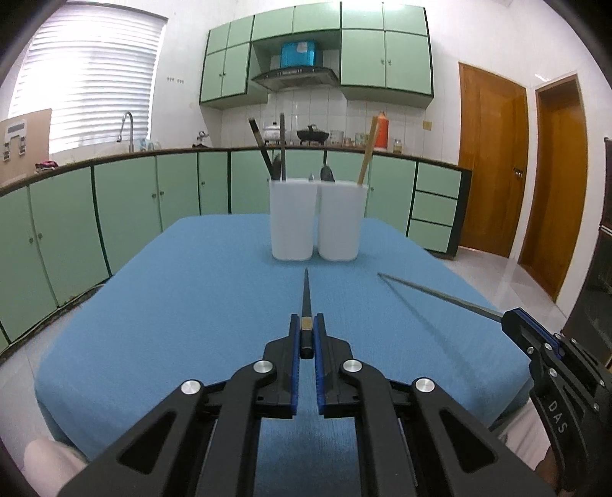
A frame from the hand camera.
Please estimate how far the surface at (192, 171) lies from the surface at (296, 81). around 1.32m
Checking: how far is the surface at (157, 182) from my camera right now? around 1.31m
Camera-to-surface at (480, 125) range? around 1.58m
What distance separates the surface at (480, 125) from the surface at (157, 182)? around 2.91m
So how far away from us is the surface at (192, 171) in this picture? around 1.62m
Report the depth value at the surface at (296, 81). around 1.79m
What's the z-distance of the surface at (140, 204) from the camera? around 1.22m
